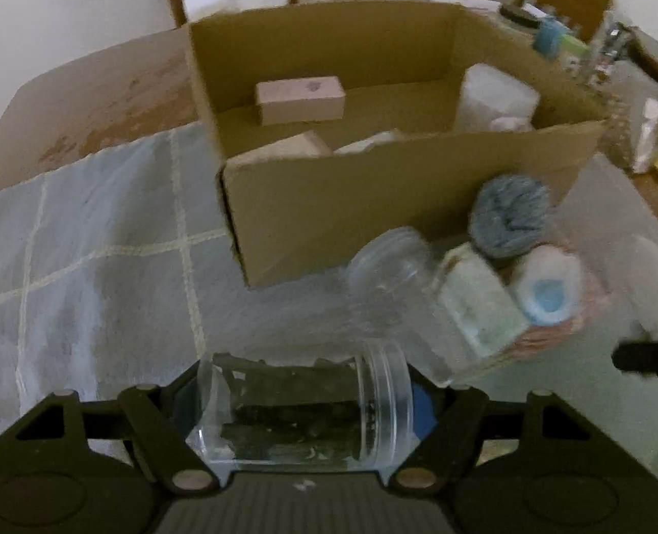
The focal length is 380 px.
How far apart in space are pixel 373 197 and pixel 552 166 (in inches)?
5.79

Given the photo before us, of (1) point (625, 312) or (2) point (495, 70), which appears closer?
(1) point (625, 312)

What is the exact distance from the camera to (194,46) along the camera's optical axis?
27.7 cm

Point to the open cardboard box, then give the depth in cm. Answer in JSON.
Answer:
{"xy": [390, 189], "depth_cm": 19.7}

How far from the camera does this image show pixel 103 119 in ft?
1.182

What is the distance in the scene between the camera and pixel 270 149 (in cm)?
28.3

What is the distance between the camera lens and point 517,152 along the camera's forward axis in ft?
0.667

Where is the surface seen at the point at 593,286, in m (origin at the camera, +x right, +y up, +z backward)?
(0.219, -0.014, -0.258)

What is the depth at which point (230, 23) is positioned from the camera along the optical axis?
0.273 metres

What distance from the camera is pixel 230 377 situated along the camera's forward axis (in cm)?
12.1

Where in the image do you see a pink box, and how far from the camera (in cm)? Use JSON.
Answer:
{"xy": [301, 98], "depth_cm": 32.0}

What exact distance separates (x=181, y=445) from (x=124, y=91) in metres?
0.475

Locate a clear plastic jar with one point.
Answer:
(309, 415)

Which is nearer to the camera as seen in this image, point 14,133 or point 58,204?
point 58,204

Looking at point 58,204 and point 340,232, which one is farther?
point 58,204

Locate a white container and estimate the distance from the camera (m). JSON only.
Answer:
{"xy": [498, 98], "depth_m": 0.266}

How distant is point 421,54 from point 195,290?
340mm

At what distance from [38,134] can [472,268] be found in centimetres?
50.1

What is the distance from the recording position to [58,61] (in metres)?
0.806

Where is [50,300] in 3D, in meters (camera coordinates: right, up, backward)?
(-0.205, -0.024, -0.225)

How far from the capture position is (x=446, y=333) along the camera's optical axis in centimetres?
22.3
